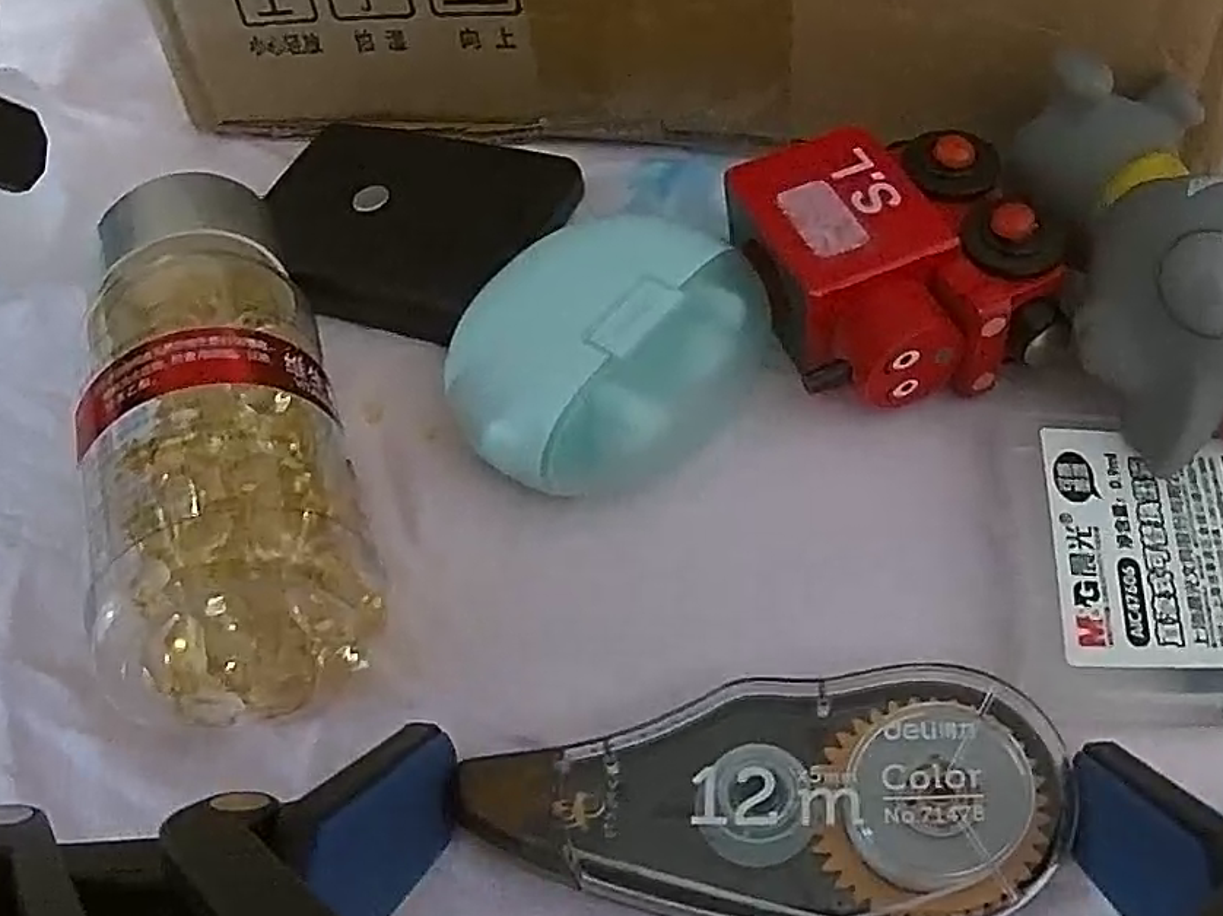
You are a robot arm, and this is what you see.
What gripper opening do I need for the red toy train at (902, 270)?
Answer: Something like 53 millimeters.
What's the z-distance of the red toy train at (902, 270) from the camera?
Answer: Roughly 178 millimeters.
